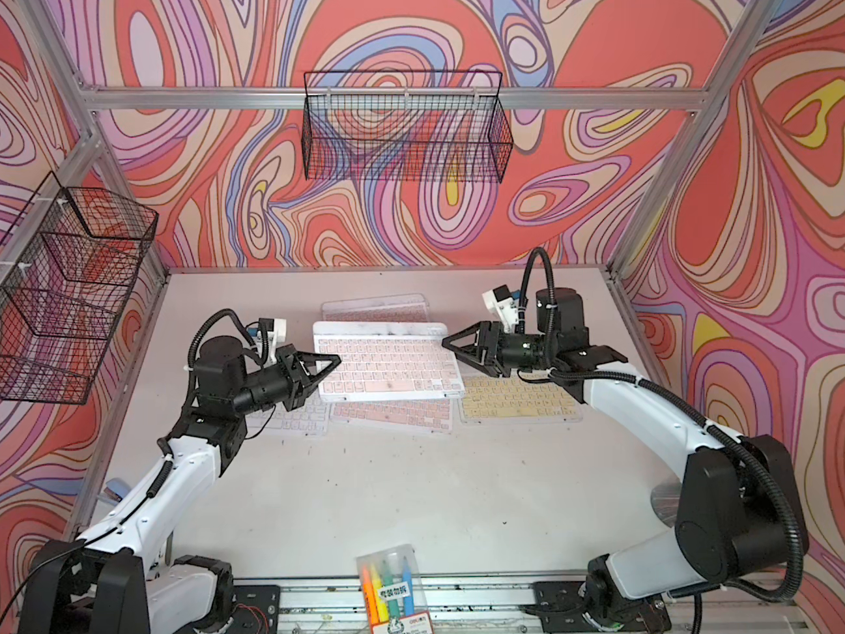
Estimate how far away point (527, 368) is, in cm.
75.0
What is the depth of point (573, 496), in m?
0.88
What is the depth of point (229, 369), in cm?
63.1
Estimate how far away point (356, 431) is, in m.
0.95
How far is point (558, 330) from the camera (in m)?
0.69
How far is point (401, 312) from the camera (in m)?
1.12
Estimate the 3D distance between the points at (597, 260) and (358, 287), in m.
0.64
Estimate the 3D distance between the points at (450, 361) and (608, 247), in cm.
67.4
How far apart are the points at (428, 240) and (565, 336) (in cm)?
58.3
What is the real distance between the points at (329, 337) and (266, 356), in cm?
12.0
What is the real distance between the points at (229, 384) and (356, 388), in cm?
20.2
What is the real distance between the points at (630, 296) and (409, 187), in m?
0.64
